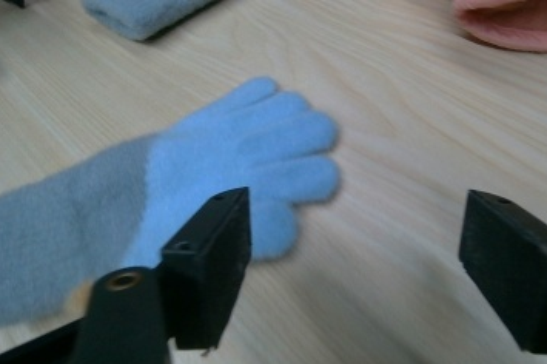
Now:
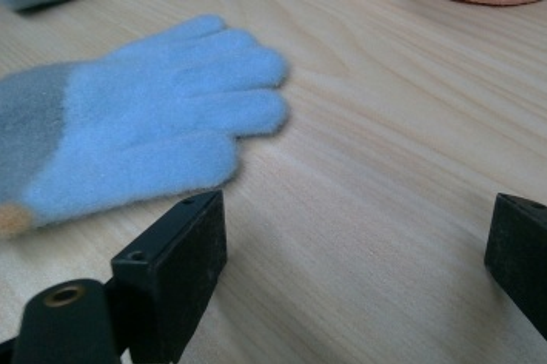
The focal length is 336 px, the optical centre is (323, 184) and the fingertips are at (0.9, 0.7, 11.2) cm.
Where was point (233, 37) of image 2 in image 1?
[286, 101]
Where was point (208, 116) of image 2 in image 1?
[269, 186]
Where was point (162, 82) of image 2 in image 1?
[226, 153]
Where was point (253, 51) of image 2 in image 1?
[305, 116]
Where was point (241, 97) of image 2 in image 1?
[297, 166]
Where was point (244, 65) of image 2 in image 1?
[298, 132]
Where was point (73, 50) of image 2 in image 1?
[146, 115]
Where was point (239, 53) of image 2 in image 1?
[293, 118]
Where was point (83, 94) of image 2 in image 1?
[162, 169]
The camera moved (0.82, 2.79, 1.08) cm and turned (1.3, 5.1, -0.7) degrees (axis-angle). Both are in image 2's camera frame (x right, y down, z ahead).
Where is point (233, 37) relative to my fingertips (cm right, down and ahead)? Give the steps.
Match in image 1: (286, 101)
Lens distortion: small
Without the rotation = (286, 101) rotated by (-1.3, -5.1, 0.7) degrees = (257, 107)
Disparity in y = 107 - 37 = 70 px
Pixels from centre = 107 - 184 = -77 px
Depth = (focal length * move down - pixels from centre * move ahead) / disparity = (336 * 2.79 - (-77) * 1.08) / 70 = (937.44 - (-83.16)) / 70 = 1020.6 / 70 = 14.6 cm
Right of the camera = (x - centre x) * depth / focal length = (233 - 323) * 14.6 / 336 = -3.9 cm
Down from the camera = (y - centre y) * depth / focal length = (37 - 184) * 14.6 / 336 = -6.4 cm
Offset = (right, down, depth) - fingertips = (-3.9, -6.4, 14.6) - (0.9, 0.7, 11.2) = (-4.8, -7.1, 3.4) cm
Would closing now pinch that exact spot? no
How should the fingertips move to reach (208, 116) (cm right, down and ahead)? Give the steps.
Match in image 1: (269, 186)
Lens distortion: small
Without the rotation = (269, 186) rotated by (-1.3, -5.1, 0.7) degrees = (238, 193)
Disparity in y = 193 - 116 = 77 px
Pixels from centre = 193 - 184 = 9 px
Depth = (focal length * move down - pixels from centre * move ahead) / disparity = (336 * 2.79 - 9 * 1.08) / 77 = (937.44 - 9.72) / 77 = 927.72 / 77 = 12.0 cm
Right of the camera = (x - centre x) * depth / focal length = (208 - 323) * 12.0 / 336 = -4.1 cm
Down from the camera = (y - centre y) * depth / focal length = (116 - 184) * 12.0 / 336 = -2.4 cm
Offset = (right, down, depth) - fingertips = (-4.1, -2.4, 12.0) - (0.9, 0.7, 11.2) = (-5.0, -3.1, 0.8) cm
Would closing now pinch that exact spot? no
